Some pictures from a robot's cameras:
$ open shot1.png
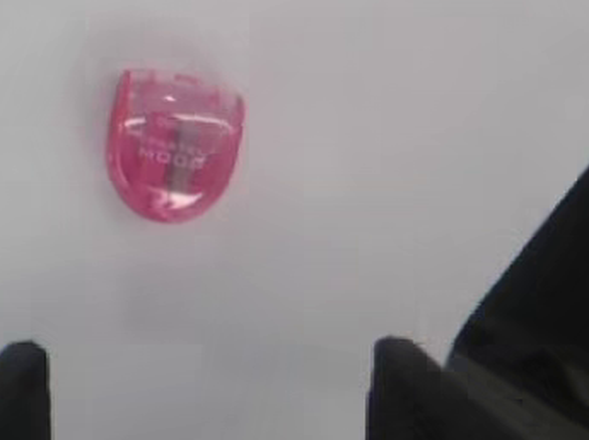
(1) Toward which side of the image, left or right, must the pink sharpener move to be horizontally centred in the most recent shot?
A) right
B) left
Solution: A
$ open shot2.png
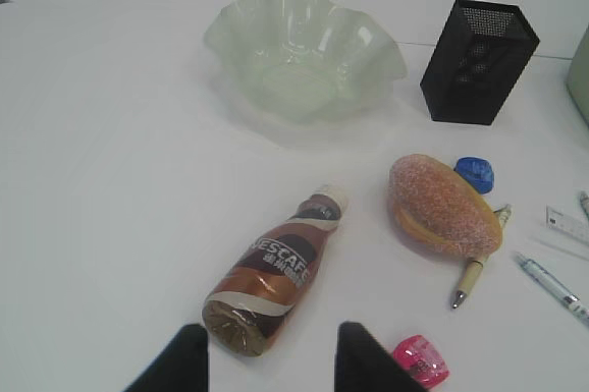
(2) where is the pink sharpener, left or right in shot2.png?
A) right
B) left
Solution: A
